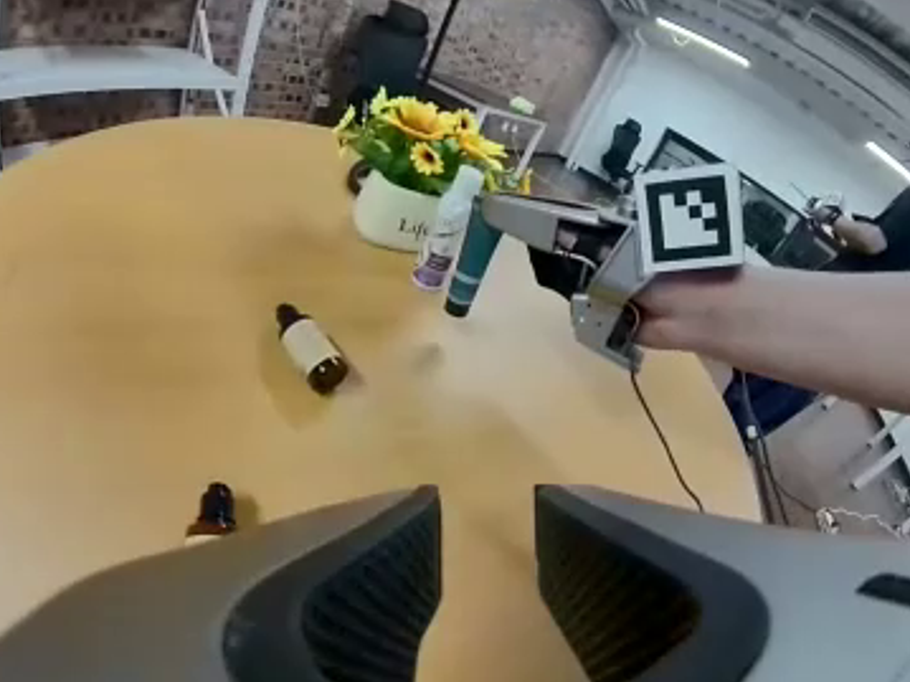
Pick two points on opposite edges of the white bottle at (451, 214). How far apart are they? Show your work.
Actual span ≈ 14.0 cm
Edge pixels: (425, 287), (470, 165)
Span in pixels = sqrt((470 - 425)^2 + (287 - 165)^2) = 130 px
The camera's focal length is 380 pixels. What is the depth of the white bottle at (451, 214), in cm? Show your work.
Distance from the camera = focal length * actual span / span in pixels = 380 * 14.0 / 130 = 40.9 cm
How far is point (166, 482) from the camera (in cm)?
17.2
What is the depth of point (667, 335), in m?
0.268
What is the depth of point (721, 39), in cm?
393.5
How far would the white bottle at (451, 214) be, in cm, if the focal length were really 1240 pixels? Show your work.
Distance from the camera = focal length * actual span / span in pixels = 1240 * 14.0 / 130 = 133.5 cm
